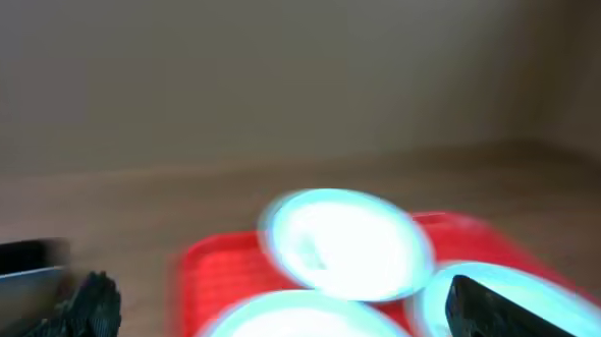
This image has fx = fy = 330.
In the photo, does the plate located at (341, 240) appear to the left of the hand?
1: Yes 2: No
=> 2: No
What advance is still needed to bring the fingertips level with the plate located at (341, 240)?
1: 189 millimetres 2: 374 millimetres 3: 266 millimetres 4: 135 millimetres
=> 3: 266 millimetres
